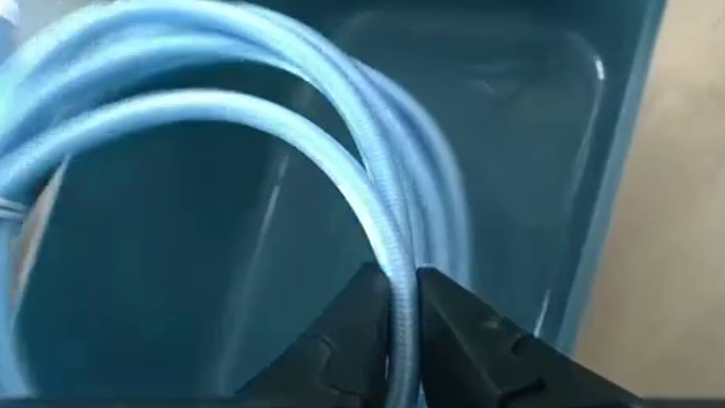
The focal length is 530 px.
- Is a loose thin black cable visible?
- no
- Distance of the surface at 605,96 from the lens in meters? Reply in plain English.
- It's about 0.160 m away.
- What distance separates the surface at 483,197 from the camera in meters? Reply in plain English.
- Depth: 0.171 m.
